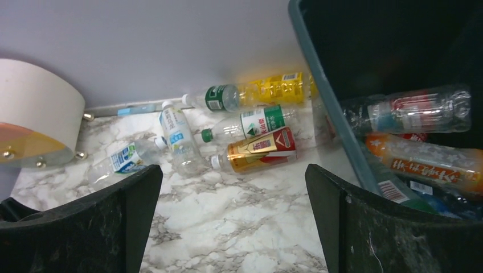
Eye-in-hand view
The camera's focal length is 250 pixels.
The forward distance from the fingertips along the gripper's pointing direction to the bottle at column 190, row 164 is 22.4 cm.
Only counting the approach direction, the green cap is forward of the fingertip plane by 29.2 cm.
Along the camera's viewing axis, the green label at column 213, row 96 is 57.0 cm out.
